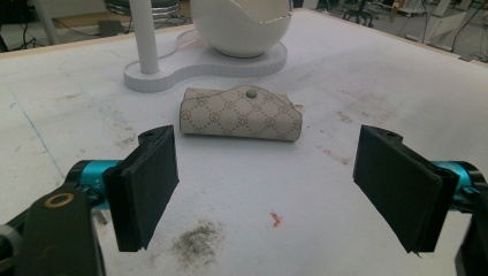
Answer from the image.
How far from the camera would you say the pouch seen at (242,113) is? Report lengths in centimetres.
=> 22.1 centimetres
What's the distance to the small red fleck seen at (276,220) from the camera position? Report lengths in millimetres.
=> 173 millimetres
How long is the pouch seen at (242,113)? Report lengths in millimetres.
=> 107 millimetres
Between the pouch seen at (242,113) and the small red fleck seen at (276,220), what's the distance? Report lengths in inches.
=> 3.8 inches
